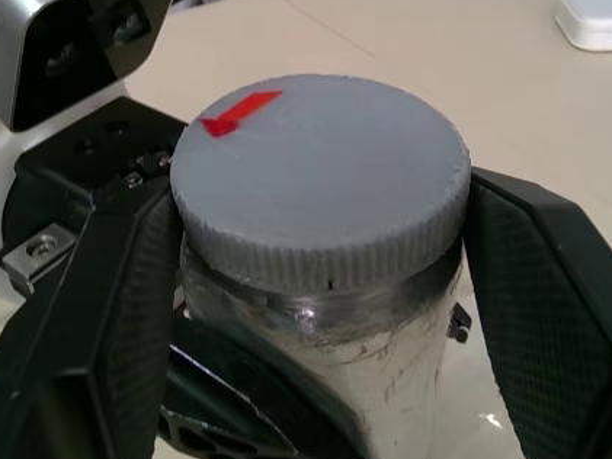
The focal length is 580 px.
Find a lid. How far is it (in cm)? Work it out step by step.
Position in the image: (319, 183)
Opposite edges: (172, 185), (468, 185)
Size in pixels = 468 - 172 = 296 px
True size ≈ 4.6 cm
Depth = focal length · true size / size in pixels = 580 · 4.6 / 296 = 9.0 cm
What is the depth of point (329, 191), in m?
0.087
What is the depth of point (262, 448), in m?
0.092
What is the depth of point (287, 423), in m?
0.094
